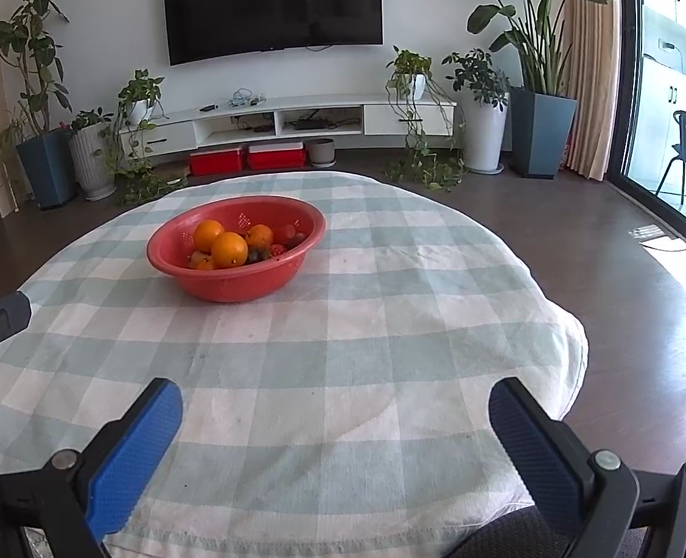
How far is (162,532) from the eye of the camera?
17.0cm

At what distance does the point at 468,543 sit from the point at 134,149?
2.399 meters

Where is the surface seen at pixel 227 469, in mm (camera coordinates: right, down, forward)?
(-76, 128, 218)

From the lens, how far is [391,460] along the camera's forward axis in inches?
8.84

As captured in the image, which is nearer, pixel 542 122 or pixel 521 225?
pixel 521 225

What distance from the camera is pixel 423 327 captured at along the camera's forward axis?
1.094ft

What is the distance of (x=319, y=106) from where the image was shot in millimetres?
1939

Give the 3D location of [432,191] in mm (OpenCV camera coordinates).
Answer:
(471, -456, 1883)

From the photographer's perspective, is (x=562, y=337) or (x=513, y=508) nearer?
(x=513, y=508)

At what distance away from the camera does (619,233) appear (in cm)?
150.7

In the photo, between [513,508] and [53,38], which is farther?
[53,38]

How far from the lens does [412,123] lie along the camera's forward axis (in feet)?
6.321

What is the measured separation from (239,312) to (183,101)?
231.3 centimetres

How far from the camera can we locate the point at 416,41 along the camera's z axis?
195.5 cm

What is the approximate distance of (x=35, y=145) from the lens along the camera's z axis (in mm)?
1743

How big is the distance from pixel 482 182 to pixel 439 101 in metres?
0.528

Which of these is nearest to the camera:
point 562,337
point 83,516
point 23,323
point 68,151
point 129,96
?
point 83,516

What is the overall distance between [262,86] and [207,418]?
232.4cm

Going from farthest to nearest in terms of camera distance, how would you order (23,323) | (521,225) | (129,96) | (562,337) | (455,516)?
1. (129,96)
2. (521,225)
3. (562,337)
4. (455,516)
5. (23,323)

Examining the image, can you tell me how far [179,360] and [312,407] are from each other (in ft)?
0.427

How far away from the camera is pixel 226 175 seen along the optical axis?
219.1 centimetres

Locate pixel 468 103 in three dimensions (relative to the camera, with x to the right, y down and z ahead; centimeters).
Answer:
(73.5, -101.7, 191.4)

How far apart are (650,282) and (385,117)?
1.587 meters
